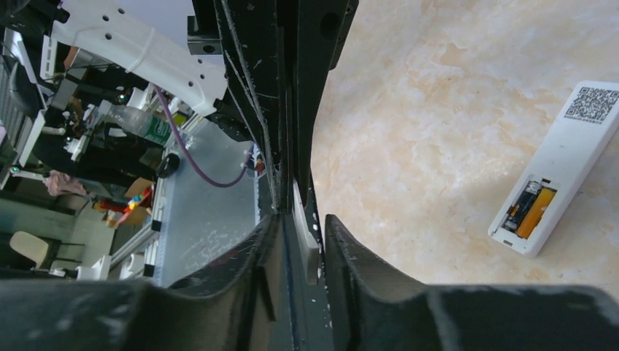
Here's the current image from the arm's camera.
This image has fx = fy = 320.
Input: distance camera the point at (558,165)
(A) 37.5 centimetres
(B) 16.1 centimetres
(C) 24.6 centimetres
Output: (C) 24.6 centimetres
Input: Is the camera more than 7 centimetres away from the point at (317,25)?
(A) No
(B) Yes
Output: (B) Yes
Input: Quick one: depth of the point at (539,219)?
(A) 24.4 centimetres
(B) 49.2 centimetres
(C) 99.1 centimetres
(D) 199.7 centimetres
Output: (A) 24.4 centimetres
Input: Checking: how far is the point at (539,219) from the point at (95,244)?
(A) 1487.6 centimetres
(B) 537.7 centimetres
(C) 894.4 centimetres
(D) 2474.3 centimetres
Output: (B) 537.7 centimetres
